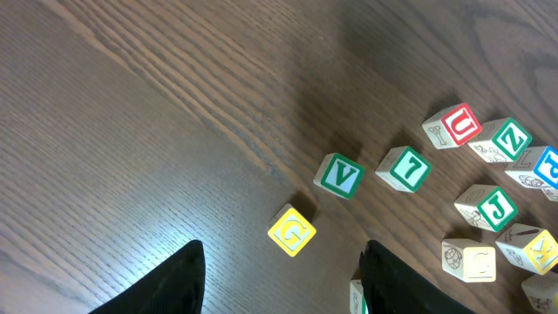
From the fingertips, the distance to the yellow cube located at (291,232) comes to 14cm.
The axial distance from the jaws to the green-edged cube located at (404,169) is 14cm.
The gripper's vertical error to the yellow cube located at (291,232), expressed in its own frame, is 8cm down.
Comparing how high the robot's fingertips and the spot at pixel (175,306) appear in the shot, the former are higher.
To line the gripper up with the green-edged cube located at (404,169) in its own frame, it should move 11cm to the right and 4cm down.
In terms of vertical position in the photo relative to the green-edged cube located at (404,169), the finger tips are further down.
